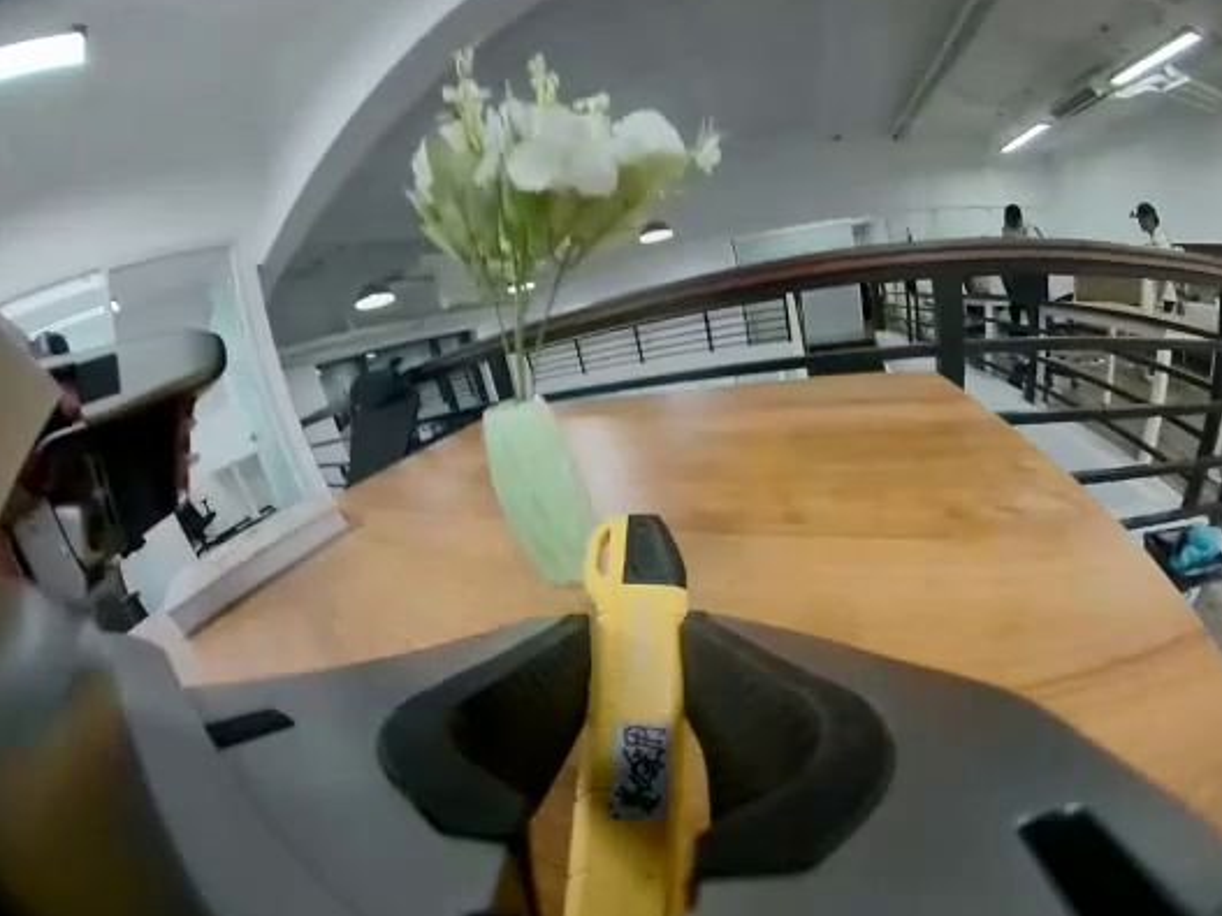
- How far should the jaws open to grab the pale green vase?
- 5.6 cm
- Tell me: the knife or the wooden table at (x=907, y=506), which is nearer the camera?
- the knife
- How far does the pale green vase lie from the point of view of this shot?
- 21.3 cm
